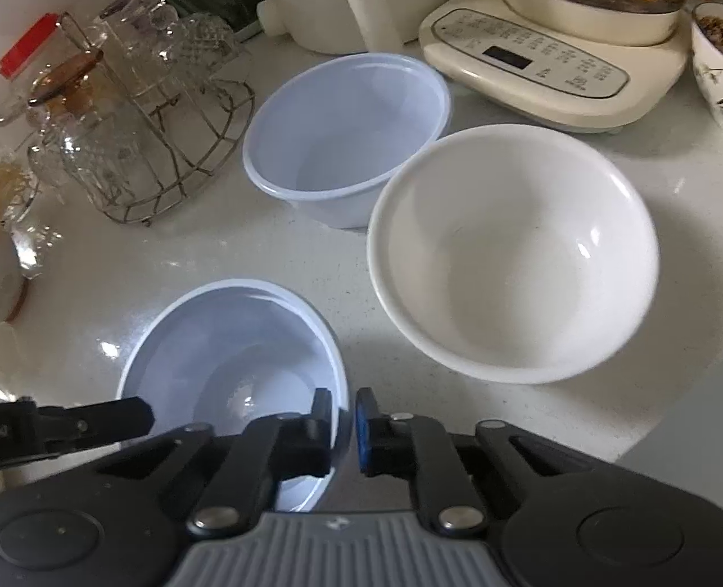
At what distance from the camera does the surface at (x=36, y=371) appear? Answer in cm. Answer in JSON.
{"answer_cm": 26.7}
Camera distance of the surface at (x=285, y=333)? Answer in cm. Answer in JSON.
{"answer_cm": 16.9}
how far past the surface at (x=592, y=442) is the surface at (x=547, y=121), depth-wise
Answer in cm. Answer in JSON.
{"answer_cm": 5.6}
How do the surface at (x=199, y=77) and the surface at (x=626, y=333) compare, which is closer to the camera? Answer in JSON.
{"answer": "surface at (x=626, y=333)"}
How far does the surface at (x=547, y=121) sit from the surface at (x=285, y=333)? Answer in cm. Answer in JSON.
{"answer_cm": 18.7}
What's the distance to the surface at (x=446, y=465) from the camera position? Answer in cm. Answer in JSON.
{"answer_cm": 7.3}
how far the surface at (x=592, y=442) from the surface at (x=446, y=465)
Answer in cm. Answer in JSON.
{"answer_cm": 12.3}
